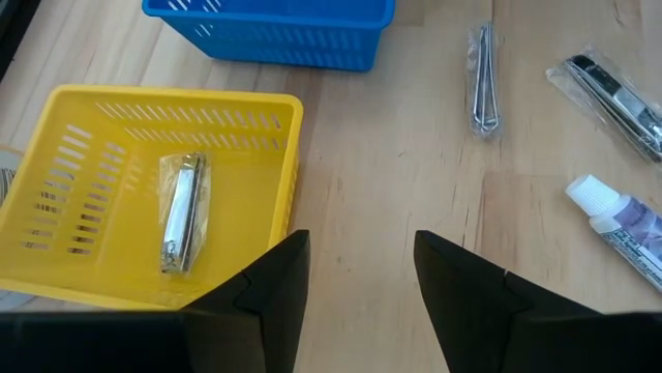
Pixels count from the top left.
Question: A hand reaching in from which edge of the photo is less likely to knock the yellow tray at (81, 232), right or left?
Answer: Right.

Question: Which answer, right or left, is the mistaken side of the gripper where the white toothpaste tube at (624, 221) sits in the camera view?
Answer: Left.

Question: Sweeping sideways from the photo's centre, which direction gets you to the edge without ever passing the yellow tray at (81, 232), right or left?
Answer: Right.

